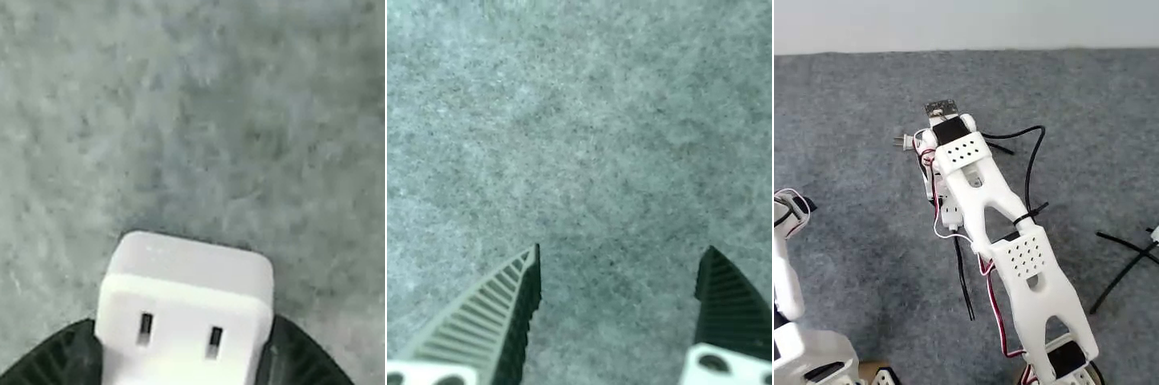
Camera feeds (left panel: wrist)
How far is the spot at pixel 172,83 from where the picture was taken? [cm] 10.6 centimetres
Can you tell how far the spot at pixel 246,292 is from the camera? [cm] 10.7 centimetres
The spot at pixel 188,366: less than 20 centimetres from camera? yes
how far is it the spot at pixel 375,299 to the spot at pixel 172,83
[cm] 5.6 centimetres
